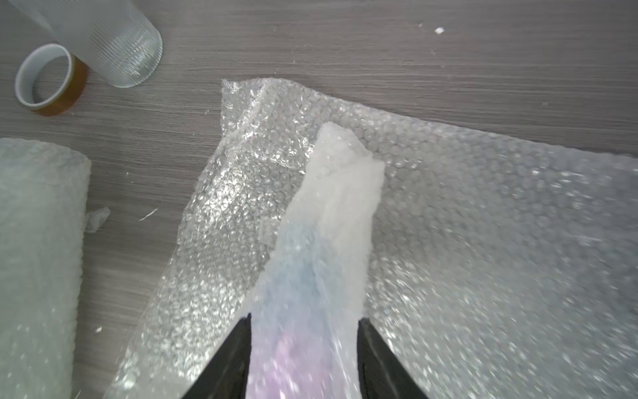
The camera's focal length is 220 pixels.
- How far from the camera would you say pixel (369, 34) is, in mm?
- I'd say 241 mm.
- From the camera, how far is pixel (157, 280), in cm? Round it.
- Approximately 23 cm.
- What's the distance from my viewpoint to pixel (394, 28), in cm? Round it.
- 24 cm from the camera.
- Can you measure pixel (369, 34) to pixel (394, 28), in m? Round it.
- Somewhere around 0.03 m.
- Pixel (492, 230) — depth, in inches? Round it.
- Maybe 7 in.
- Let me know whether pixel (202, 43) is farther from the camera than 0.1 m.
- yep
